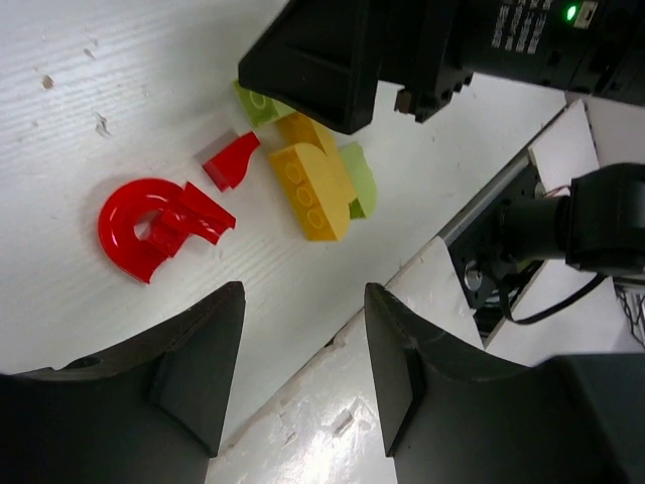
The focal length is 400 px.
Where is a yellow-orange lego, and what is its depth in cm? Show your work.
Location: (307, 178)
Edges: (291, 145), (338, 240)
Size in the image = √((338 − 291)² + (240 − 145)²) = 106 px
Actual size ≈ 6.4 cm
Distance from the camera = focal length × actual size / size in the image = 400 × 6.4 / 106 = 24.2 cm
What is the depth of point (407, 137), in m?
0.331
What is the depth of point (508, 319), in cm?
40.8
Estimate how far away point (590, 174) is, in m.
0.332
